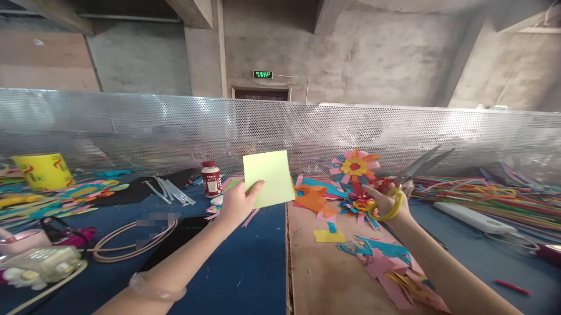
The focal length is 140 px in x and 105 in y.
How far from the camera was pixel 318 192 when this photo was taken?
0.507 metres

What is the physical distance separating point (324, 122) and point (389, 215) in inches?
20.65

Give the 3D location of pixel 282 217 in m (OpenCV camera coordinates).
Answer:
(-0.001, 0.233, 0.402)

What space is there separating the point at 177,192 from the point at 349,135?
2.635 feet

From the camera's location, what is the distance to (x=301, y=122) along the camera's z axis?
65.3 cm

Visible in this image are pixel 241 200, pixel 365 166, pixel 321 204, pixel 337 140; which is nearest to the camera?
pixel 241 200

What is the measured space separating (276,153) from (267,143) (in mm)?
420

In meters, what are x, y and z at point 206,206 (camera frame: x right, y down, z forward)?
(-0.248, 0.211, 0.447)

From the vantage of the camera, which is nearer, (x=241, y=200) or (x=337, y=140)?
(x=241, y=200)

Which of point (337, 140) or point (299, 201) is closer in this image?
point (299, 201)

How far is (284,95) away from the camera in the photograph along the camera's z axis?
2.489 m

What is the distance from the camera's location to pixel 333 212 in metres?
0.439

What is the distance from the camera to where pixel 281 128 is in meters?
0.676

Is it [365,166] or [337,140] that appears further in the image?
[337,140]

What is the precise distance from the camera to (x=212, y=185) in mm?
476

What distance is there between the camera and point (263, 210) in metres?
0.436

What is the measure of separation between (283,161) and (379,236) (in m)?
0.356

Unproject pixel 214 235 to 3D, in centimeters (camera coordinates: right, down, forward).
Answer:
(-11.1, 17.1, 22.6)

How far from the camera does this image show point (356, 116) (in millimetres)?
637

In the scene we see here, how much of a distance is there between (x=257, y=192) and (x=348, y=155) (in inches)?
9.54

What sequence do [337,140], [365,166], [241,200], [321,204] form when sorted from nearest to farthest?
[241,200], [365,166], [321,204], [337,140]

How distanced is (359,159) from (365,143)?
42.6 cm

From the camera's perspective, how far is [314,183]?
0.649m
